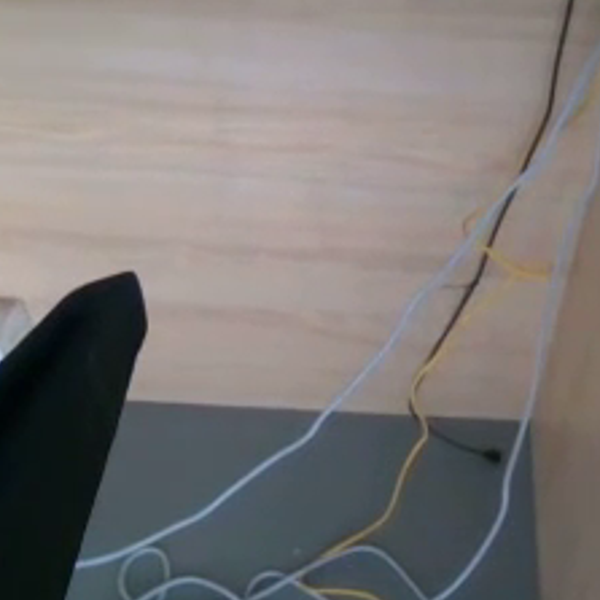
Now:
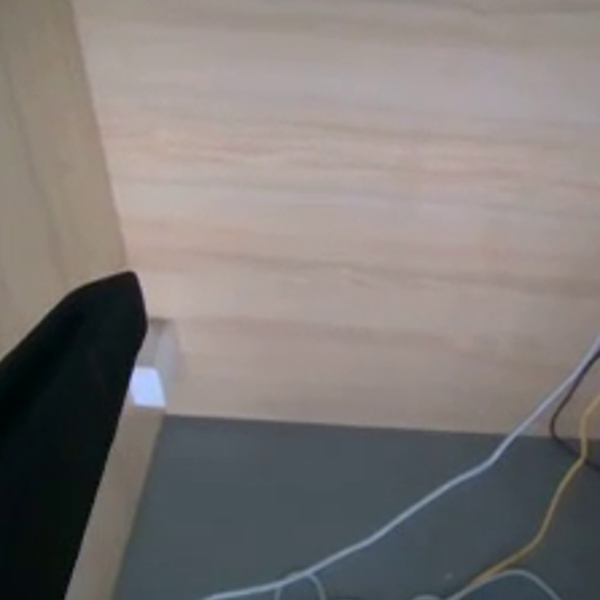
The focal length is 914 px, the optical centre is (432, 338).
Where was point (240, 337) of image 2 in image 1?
hidden
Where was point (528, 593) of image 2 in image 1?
[375, 568]
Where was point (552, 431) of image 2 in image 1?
[411, 409]
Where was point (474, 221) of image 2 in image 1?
[293, 196]
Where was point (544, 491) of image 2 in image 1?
[403, 468]
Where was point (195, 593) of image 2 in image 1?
hidden
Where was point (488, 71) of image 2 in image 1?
[273, 42]
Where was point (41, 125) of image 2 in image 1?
out of view
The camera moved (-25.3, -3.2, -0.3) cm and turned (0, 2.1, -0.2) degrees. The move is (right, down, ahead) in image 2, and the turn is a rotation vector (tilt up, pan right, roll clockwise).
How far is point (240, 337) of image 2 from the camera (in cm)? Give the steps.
Match in image 1: hidden, so can't triangulate
Estimated depth: about 123.7 cm
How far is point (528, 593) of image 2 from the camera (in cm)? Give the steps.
Match in image 1: (375, 568)
Lens distortion: small
With the camera's turn undone = (375, 568) rotated by (0, -2.1, 0.2) degrees = (340, 568)
Parallax in x = 340 - 528 = -188 px
Pixels from centre = 340 - 432 = -92 px
Depth = (focal length * move right - pixels from centre * move ahead) / parallax = (914 * (-25.3) - (-92) * (-0.3)) / (-188) = (-23124.2 - 27.6) / (-188) = -23151.8 / (-188) = 123.1 cm
